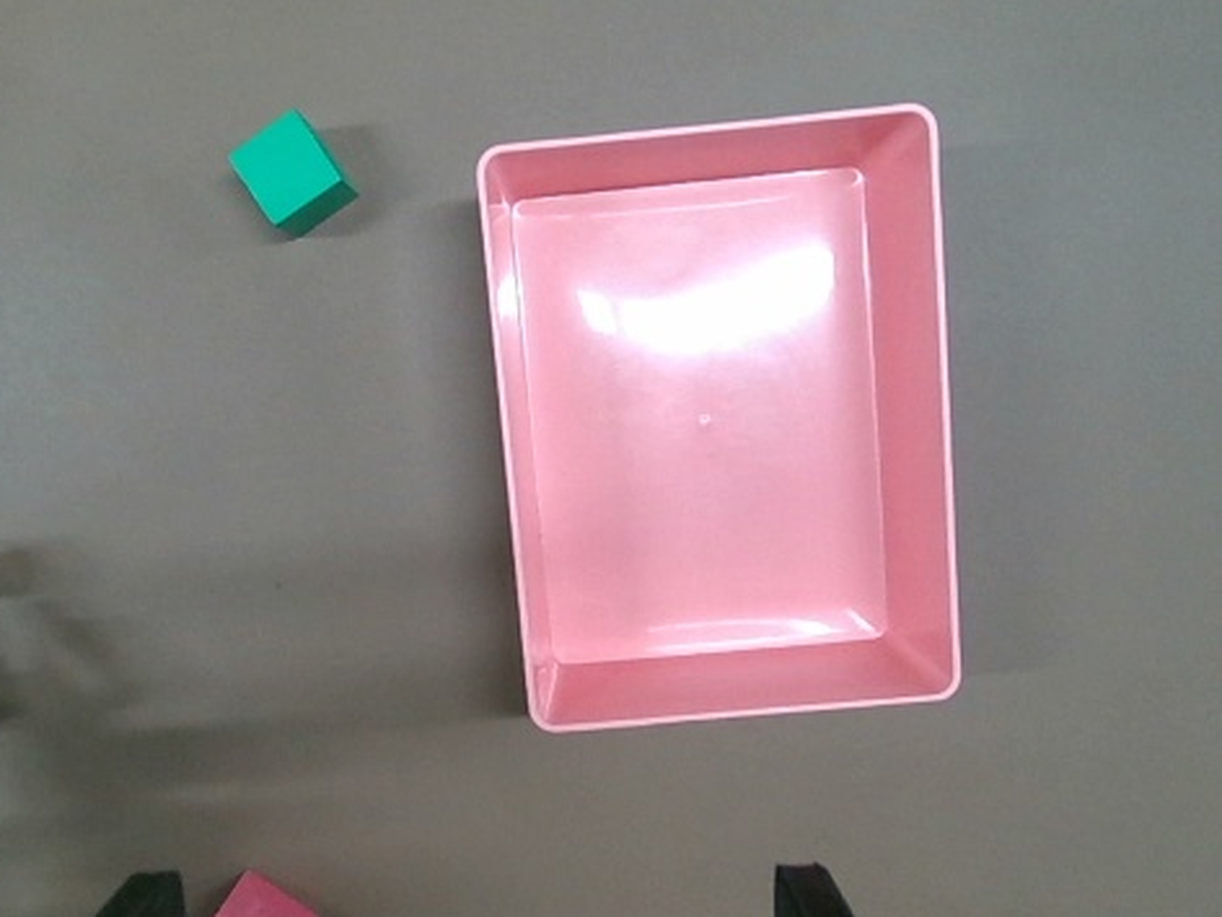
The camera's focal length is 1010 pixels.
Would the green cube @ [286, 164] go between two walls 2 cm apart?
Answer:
No
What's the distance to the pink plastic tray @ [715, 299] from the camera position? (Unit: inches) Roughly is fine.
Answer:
25 in
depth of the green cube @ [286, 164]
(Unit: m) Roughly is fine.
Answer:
0.58 m
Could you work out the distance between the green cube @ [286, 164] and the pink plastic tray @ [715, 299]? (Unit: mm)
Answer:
270 mm
